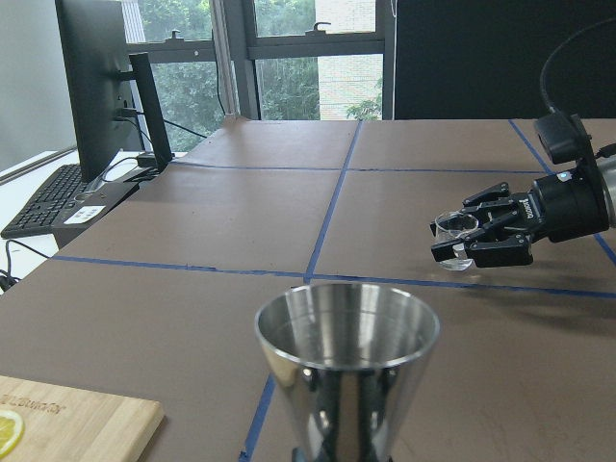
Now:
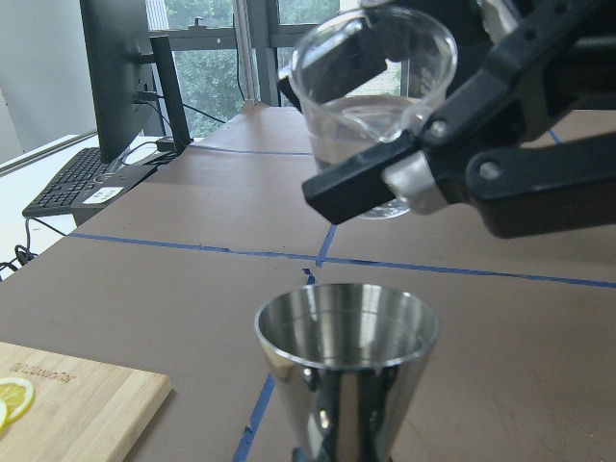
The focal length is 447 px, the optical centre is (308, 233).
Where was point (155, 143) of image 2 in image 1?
[135, 159]
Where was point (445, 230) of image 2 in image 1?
[428, 243]
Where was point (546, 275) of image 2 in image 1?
[528, 286]
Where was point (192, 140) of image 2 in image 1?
[174, 155]
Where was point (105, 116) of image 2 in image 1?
[85, 134]
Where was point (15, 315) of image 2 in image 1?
[0, 344]
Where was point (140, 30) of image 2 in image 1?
[118, 47]
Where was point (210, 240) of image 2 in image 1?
[196, 259]
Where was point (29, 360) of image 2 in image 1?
[16, 391]
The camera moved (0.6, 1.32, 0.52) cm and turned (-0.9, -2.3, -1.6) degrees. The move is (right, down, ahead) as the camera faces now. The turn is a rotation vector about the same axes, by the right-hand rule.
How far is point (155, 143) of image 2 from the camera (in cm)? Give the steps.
Same point in image 1: (135, 159)
Lens distortion: small
Without the rotation = (135, 159) rotated by (0.9, 2.3, 1.6) degrees = (157, 148)
Shift in y = 148 - 143 = 5 px, too small to triangulate
Depth ≈ 130.6 cm
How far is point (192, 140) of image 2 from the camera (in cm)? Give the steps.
Same point in image 1: (174, 155)
Lens distortion: small
Without the rotation = (174, 155) rotated by (0.9, 2.3, 1.6) degrees = (195, 145)
Shift in y = 145 - 140 = 5 px, too small to triangulate
Depth ≈ 119.8 cm
